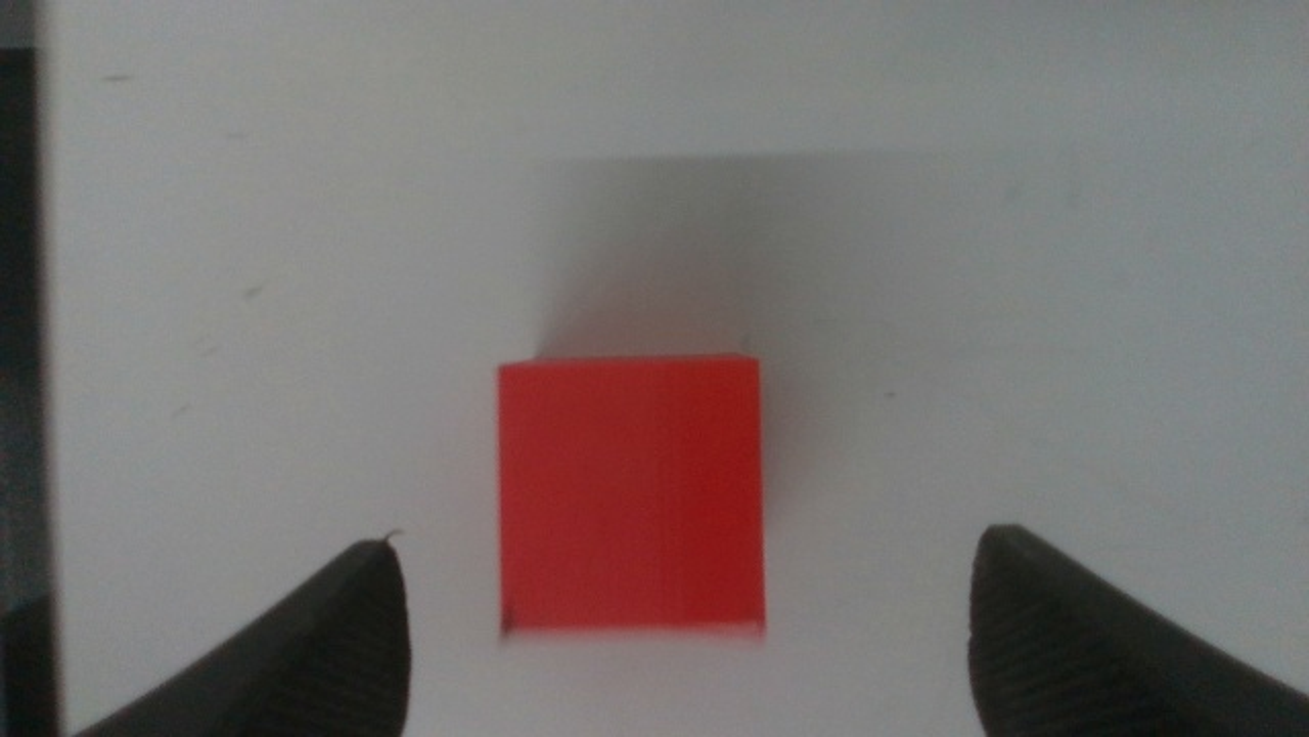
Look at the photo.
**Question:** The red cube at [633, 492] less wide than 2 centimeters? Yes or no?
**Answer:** No.

